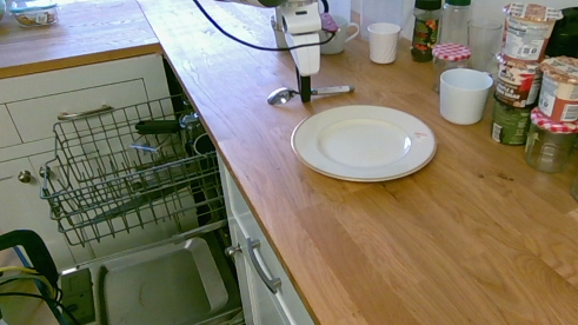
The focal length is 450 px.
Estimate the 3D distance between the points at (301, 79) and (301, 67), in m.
0.08
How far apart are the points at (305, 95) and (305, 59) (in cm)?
13.0
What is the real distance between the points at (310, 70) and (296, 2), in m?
0.12
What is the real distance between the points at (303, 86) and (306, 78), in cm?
2.1
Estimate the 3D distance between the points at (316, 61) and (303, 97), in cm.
12.8
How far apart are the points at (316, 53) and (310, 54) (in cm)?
1.1
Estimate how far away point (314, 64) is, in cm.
84.5
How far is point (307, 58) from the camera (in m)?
0.84
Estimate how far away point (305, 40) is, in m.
0.83
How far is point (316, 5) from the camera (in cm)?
85.6
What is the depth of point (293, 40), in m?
0.82
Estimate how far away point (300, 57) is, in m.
0.83
